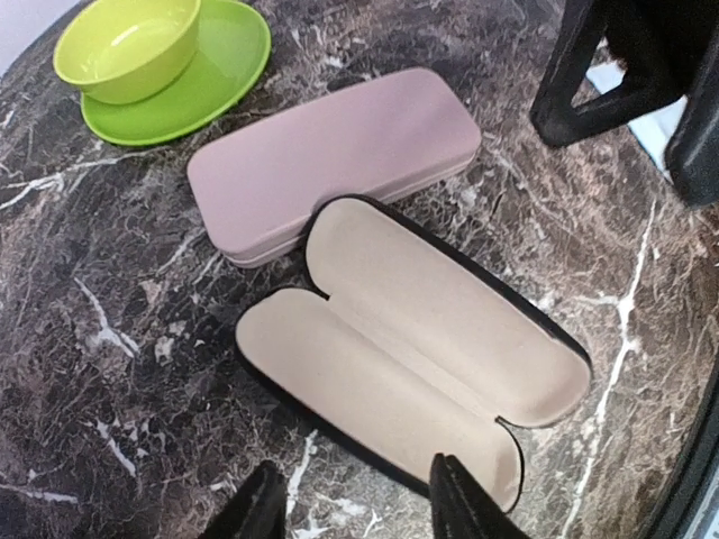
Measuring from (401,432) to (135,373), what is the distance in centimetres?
15.1

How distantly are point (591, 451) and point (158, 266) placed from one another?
28.9 cm

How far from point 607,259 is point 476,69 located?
0.170 metres

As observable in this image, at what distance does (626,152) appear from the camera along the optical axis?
246 mm

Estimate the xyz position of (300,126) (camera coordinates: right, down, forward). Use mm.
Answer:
(-27, -80, 201)

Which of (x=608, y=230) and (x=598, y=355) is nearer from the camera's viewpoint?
(x=598, y=355)

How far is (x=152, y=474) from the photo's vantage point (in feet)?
0.590

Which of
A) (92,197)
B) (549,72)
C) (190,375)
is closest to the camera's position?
(549,72)

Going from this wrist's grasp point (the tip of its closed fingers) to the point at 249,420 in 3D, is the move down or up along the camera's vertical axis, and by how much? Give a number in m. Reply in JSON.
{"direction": "down", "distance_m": 0.026}

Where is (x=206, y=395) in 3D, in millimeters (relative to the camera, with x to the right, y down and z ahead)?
(-79, 68, 194)

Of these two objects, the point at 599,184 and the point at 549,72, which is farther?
the point at 599,184

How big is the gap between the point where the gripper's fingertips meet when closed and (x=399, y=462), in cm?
7.9

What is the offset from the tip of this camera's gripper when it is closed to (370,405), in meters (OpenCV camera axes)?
(0.007, 0.008, 0.079)

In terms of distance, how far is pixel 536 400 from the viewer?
0.541 feet

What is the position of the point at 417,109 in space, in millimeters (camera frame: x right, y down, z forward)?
(39, -93, 207)

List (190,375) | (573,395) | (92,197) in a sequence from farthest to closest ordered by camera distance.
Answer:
(92,197), (190,375), (573,395)

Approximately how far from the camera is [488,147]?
238mm

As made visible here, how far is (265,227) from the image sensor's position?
0.615ft

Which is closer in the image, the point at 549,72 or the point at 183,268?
the point at 549,72

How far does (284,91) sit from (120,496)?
283 mm

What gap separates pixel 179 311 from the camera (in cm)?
20.5

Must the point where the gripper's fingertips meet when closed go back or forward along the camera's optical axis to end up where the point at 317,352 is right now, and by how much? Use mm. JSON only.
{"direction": "forward", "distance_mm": 87}

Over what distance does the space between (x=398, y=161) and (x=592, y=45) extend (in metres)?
0.119

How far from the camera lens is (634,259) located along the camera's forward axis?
22.2 centimetres

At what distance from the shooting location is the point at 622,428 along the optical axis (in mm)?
193

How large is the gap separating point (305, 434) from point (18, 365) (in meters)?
0.203

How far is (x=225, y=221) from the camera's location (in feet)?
0.615
